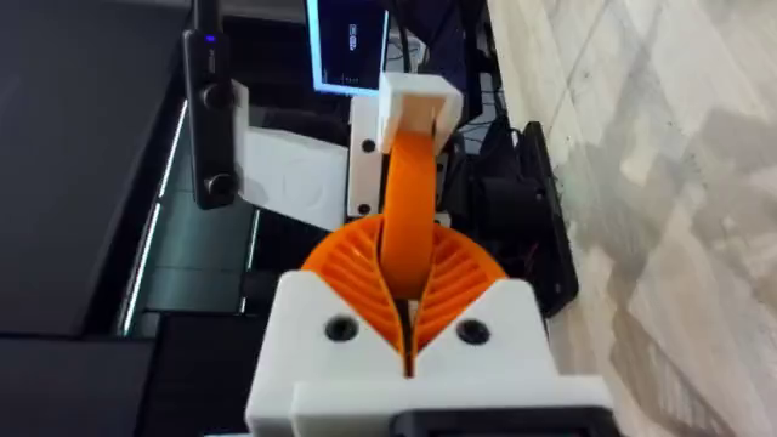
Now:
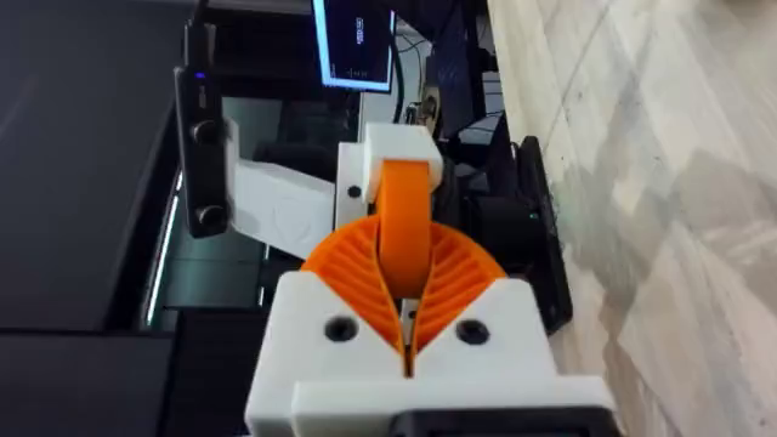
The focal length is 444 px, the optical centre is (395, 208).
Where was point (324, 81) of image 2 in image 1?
[316, 87]
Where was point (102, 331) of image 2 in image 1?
[79, 336]
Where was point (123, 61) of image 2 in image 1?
[111, 62]
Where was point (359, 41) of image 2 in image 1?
[352, 48]
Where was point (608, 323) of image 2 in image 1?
[617, 293]
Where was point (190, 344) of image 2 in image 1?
[171, 348]
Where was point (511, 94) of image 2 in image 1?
[512, 84]
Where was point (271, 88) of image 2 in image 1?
[261, 94]
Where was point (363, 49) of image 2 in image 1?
[355, 56]
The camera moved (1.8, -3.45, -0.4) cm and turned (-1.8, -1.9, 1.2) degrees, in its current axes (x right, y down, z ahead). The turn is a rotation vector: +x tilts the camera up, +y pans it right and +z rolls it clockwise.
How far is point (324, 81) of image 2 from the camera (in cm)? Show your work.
Match in image 1: (316, 87)
Lens distortion: small
Without the rotation = (316, 87) rotated by (1.8, 1.9, -1.2) degrees = (328, 74)
Shift in y = 74 - 81 = -7 px, too small to triangulate
Depth ≈ 209.7 cm
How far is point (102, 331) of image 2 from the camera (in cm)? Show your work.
Match in image 1: (79, 336)
Lens distortion: small
Without the rotation = (79, 336) rotated by (1.8, 1.9, -1.2) degrees = (106, 325)
Shift in y = 325 - 331 = -6 px, too small to triangulate
Depth ≈ 196.8 cm
